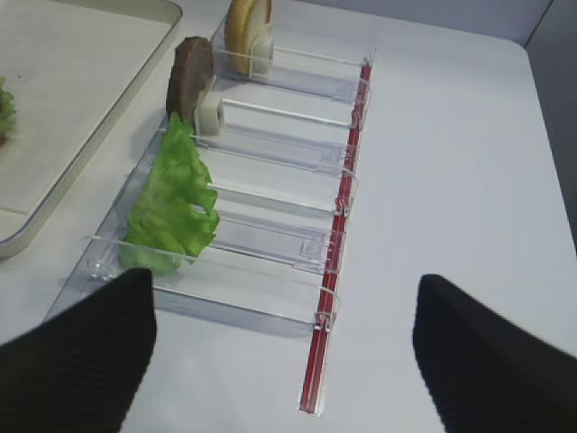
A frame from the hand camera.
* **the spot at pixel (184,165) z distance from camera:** 0.29 m.
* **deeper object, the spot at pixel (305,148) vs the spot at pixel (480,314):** The spot at pixel (305,148).
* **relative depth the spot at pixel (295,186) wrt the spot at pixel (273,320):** 0.08 m.
